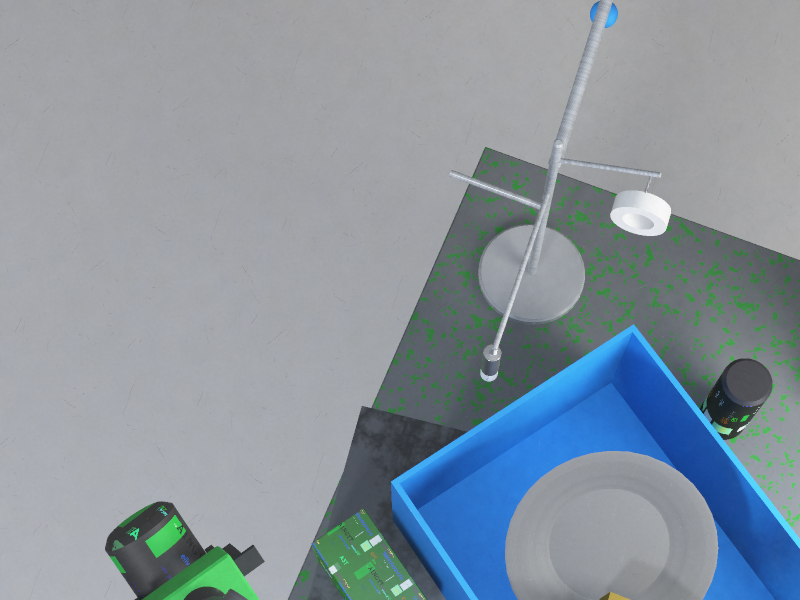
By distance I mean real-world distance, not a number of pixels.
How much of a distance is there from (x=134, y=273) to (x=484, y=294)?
97.4 centimetres

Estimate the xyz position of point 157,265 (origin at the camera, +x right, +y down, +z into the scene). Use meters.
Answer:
(-0.418, -0.060, 2.459)

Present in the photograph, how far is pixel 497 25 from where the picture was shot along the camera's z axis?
8.629 feet

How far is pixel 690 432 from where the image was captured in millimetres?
1477

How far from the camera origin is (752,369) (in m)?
1.49

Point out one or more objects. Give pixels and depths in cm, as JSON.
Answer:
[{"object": "can", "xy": [737, 396], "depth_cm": 147.7}]

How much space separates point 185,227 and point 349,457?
3.258ft

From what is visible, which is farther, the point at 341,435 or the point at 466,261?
the point at 341,435

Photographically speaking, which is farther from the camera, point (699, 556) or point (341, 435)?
point (341, 435)

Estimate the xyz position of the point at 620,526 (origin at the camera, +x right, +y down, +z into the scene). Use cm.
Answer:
(21.7, 22.3, 140.0)

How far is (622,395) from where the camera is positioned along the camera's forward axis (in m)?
1.61

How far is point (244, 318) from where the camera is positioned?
7.946 feet

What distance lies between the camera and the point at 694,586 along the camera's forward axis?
4.594 feet

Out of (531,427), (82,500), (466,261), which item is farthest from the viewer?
(82,500)

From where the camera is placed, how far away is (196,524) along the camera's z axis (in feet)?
7.52

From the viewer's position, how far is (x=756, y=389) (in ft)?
4.86

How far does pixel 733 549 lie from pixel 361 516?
0.41 m

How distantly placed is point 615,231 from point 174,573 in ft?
2.32
